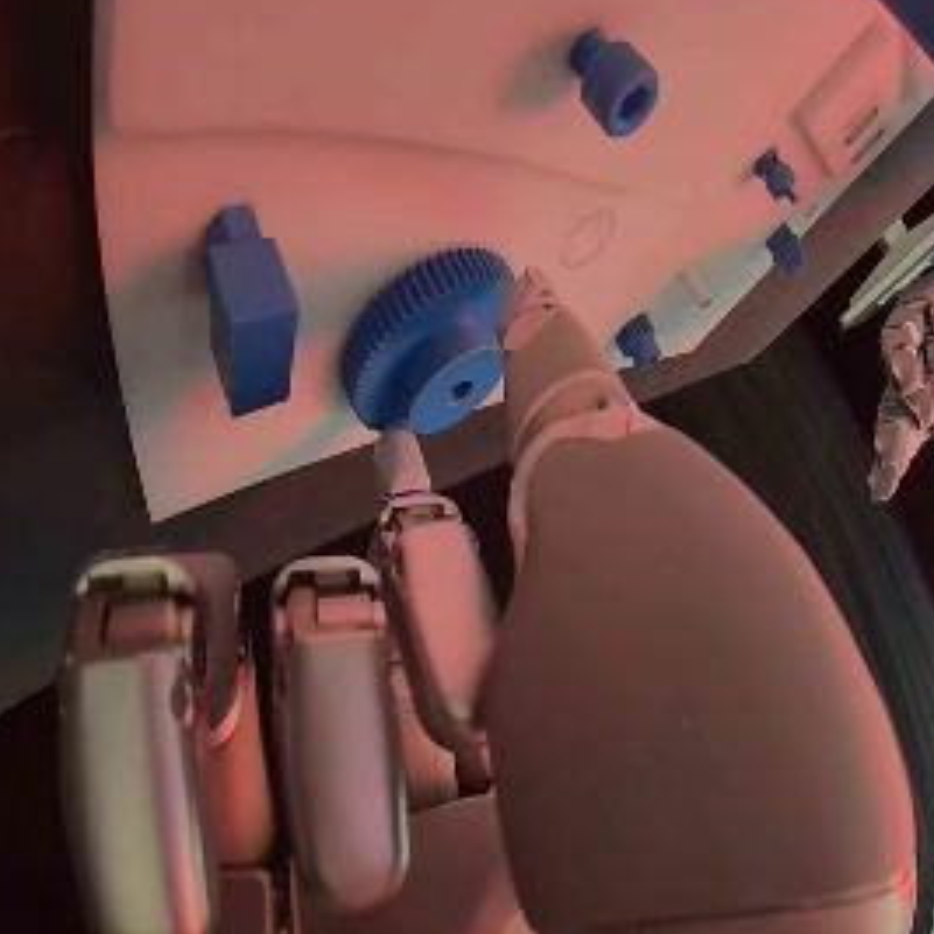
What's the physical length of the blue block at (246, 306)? Maybe 0.031 m.
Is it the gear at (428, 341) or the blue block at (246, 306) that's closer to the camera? The closer one is the blue block.
